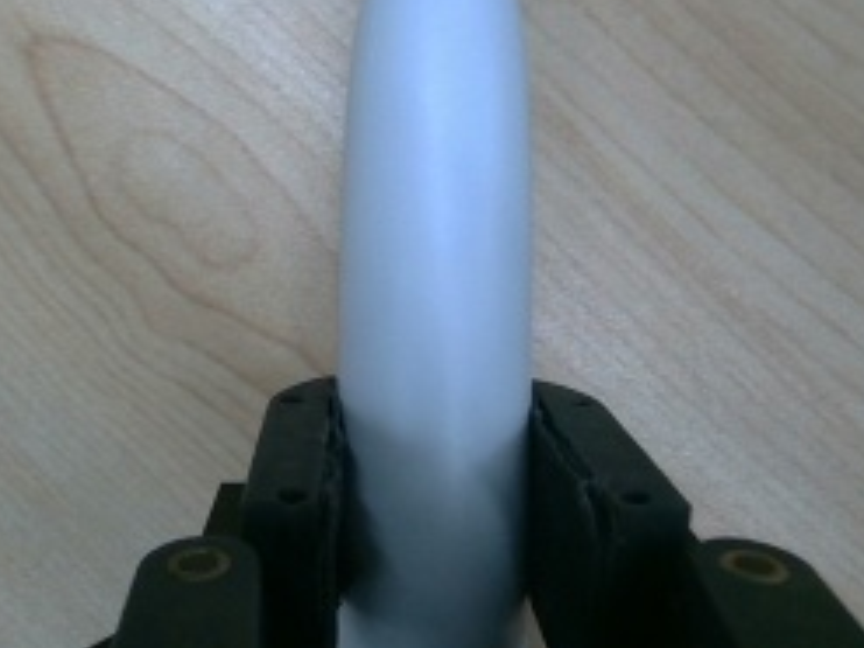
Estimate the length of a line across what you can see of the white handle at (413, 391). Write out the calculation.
True span ≈ 2.1 cm
Endpoints: (341, 391), (530, 393)
Span in the image = sqrt((530 - 341)^2 + (393 - 391)^2) = 189 px
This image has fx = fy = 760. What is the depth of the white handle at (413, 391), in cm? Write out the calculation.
Distance from the camera = focal length * true span / span in the image = 760 * 2.1 / 189 = 8.4 cm
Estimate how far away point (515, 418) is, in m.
0.086
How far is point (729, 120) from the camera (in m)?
0.109
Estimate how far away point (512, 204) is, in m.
0.084
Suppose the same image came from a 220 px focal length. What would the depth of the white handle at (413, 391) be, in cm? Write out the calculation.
Distance from the camera = focal length * true span / span in the image = 220 * 2.1 / 189 = 2.4 cm
